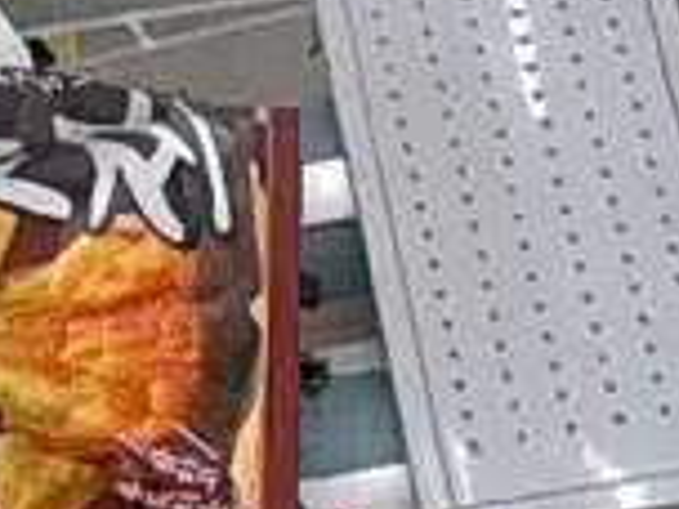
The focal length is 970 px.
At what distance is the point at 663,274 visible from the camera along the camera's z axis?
0.526 meters

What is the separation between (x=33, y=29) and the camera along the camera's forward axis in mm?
2317

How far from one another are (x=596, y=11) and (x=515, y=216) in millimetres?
131

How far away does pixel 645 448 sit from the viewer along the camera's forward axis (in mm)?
504

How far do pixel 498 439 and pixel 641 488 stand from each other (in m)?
0.071

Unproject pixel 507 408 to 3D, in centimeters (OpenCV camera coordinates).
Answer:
(8.1, 7.7, 50.6)

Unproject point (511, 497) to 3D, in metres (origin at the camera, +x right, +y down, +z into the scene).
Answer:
(0.082, 0.120, 0.497)

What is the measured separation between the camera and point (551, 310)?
519 mm

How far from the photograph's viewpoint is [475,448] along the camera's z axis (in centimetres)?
50.7

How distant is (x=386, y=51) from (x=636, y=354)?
20.7cm

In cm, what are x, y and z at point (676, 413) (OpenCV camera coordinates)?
(16.3, 7.8, 50.9)

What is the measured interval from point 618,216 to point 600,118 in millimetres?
56

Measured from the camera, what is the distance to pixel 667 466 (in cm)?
50.3

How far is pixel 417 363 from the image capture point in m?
0.512

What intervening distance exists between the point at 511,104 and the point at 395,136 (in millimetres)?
65

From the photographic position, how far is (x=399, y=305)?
51.8cm

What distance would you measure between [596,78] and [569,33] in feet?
0.101

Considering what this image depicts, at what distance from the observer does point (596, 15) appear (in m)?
0.566
